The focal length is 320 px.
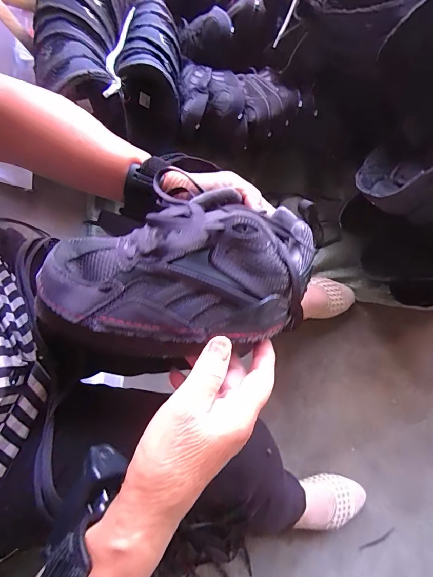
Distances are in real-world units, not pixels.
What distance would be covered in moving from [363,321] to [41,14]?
2.957ft

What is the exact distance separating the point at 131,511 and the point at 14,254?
30.7cm

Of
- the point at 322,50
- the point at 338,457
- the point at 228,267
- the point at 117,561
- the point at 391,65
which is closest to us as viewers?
the point at 117,561

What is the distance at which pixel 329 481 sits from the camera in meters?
0.61

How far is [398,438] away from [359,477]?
116 millimetres

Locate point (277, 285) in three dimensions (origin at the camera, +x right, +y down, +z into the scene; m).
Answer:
(0.046, -0.002, 0.242)

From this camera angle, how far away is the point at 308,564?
61.1cm

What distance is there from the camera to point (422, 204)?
1.566 feet

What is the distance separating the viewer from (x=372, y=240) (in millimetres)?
668

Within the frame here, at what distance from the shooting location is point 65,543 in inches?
7.28

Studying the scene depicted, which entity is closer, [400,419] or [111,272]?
[111,272]

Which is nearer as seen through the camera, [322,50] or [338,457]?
[322,50]

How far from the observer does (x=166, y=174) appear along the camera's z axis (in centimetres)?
32.5

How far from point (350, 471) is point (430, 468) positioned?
16.5 centimetres

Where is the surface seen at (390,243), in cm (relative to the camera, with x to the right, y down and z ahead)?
(35.2, -9.2, 65.0)

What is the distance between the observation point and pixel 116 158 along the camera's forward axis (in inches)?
12.75

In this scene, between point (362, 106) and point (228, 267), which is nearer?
point (228, 267)

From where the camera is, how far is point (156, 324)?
0.25 metres

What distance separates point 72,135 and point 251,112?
492 mm

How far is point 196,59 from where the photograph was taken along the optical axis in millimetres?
777

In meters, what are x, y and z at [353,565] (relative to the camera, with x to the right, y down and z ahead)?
(0.262, 0.530, 0.614)

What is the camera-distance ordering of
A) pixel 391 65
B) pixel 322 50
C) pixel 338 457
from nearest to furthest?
pixel 391 65
pixel 322 50
pixel 338 457

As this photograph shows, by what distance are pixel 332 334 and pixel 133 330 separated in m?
0.58
